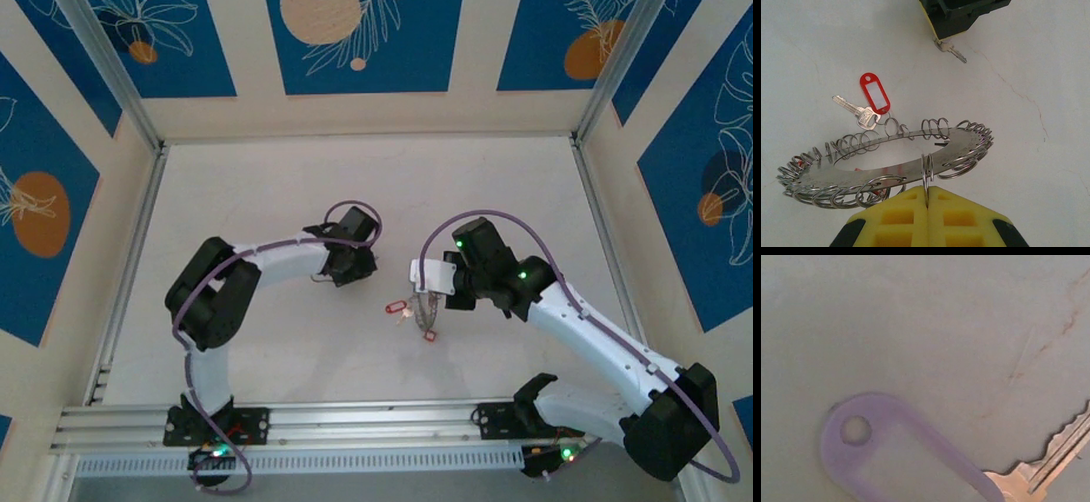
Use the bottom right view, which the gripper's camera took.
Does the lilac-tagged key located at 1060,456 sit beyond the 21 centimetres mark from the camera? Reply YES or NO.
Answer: NO
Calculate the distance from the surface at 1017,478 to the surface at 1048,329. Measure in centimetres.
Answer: 3.7 centimetres
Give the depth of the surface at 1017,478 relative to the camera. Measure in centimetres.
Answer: 9.8 centimetres
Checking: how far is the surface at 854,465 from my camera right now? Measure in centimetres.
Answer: 8.9 centimetres
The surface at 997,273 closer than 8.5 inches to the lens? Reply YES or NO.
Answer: YES
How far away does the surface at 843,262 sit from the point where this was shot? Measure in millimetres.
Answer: 84 millimetres
